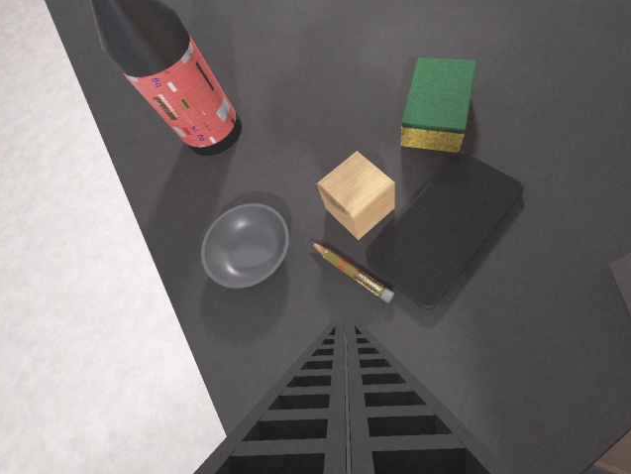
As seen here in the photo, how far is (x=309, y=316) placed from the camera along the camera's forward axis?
0.267m

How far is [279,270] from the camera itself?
0.290m

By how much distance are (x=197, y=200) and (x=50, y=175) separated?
191.8 centimetres

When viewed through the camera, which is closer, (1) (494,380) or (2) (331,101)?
(1) (494,380)

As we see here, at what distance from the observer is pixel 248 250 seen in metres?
0.301

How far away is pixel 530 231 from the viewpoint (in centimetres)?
25.2

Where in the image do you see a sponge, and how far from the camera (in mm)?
(438,104), 285 mm

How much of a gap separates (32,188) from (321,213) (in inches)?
81.19

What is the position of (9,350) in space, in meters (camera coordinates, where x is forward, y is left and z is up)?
(1.398, 1.220, -0.458)

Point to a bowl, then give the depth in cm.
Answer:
[245,245], 30.4 cm

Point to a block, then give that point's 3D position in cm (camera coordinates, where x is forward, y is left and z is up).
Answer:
[358, 194], at (25.0, -3.5, 3.4)

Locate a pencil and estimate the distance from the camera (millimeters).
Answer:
[356, 273], 263 millimeters

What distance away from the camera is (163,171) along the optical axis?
1.215ft

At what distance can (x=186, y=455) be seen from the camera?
1.081 metres

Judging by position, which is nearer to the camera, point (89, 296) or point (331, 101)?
point (331, 101)

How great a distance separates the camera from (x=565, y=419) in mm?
198

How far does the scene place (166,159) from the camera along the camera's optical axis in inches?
14.84

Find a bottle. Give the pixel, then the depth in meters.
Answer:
[167,70], 0.273 meters

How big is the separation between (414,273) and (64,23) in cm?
67.4

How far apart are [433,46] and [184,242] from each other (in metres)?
0.357

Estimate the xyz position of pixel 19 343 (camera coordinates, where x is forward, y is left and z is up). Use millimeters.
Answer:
(1401, 1186, -433)
